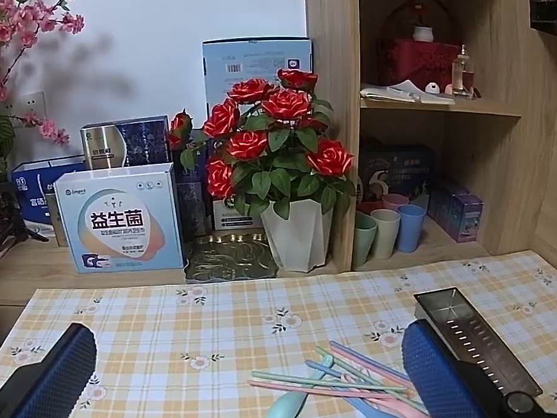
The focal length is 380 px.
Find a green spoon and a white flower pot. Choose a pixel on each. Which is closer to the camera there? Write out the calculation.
Green spoon: pixel (284, 410), depth: about 45.9 cm
White flower pot: pixel (298, 241), depth: about 77.4 cm
Depths: 45.9 < 77.4
Closer to the camera: green spoon
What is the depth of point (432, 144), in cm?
103.4
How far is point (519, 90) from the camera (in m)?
0.65
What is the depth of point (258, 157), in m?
0.62
